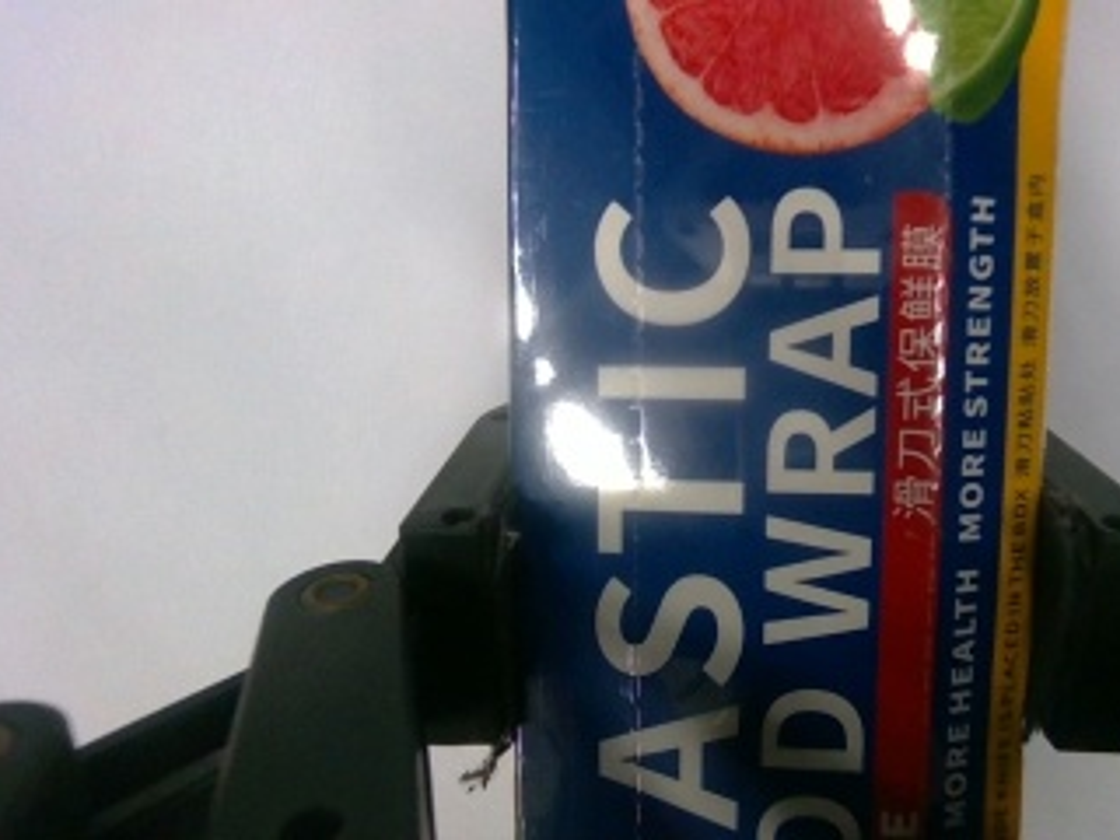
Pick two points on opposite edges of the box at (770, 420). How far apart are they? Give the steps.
Real span ≈ 4.7 cm
Opposite edges: (512, 420), (1041, 420)
Span in pixels = 1041 − 512 = 529 px
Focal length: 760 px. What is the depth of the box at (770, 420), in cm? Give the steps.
Distance from the camera = focal length × real span ÷ span in pixels = 760 × 4.7 ÷ 529 = 6.8 cm
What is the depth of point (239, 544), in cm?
15.6
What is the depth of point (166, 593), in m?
0.156
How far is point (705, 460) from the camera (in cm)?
6.6
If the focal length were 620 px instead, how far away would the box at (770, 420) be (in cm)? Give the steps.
Distance from the camera = focal length × real span ÷ span in pixels = 620 × 4.7 ÷ 529 = 5.5 cm
